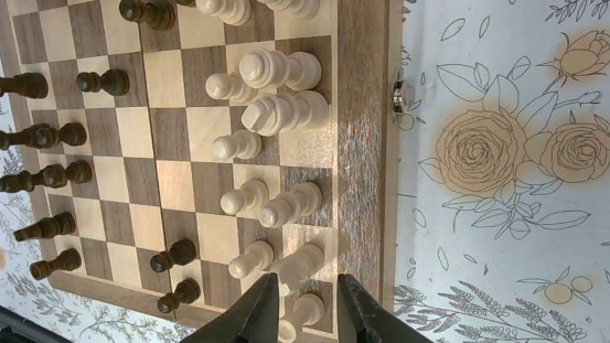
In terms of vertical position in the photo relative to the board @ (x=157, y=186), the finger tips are further down.
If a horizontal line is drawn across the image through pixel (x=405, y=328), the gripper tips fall above it.
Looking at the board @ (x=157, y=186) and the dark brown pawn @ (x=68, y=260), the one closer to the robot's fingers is the board.
